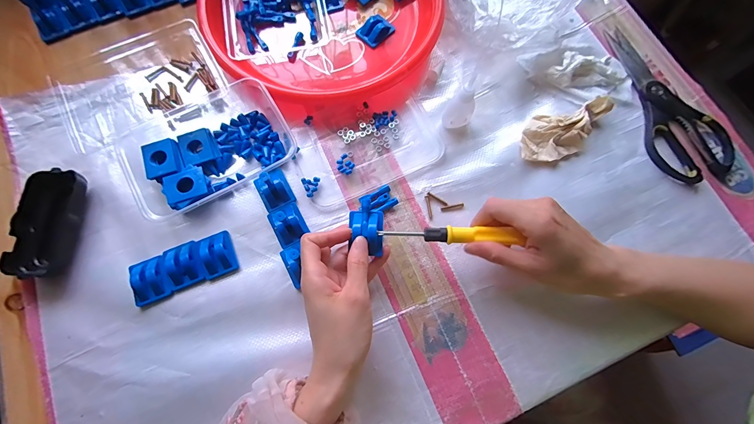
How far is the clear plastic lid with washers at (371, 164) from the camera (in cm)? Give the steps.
Endpoints: (302, 174), (430, 117)
Actual span ≈ 16.5 cm
Span in pixels = √((430 − 302)² + (174 − 117)²) = 140 px
Focal length ≈ 320 px
Distance = focal length × actual span / span in pixels = 320 × 16.5 / 140 = 37.7 cm
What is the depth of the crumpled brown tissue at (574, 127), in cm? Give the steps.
Endpoints: (521, 136), (613, 108)
Actual span ≈ 11.1 cm
Span in pixels = √((613 − 521)² + (136 − 108)²) = 96 px
Distance = focal length × actual span / span in pixels = 320 × 11.1 / 96 = 37.0 cm
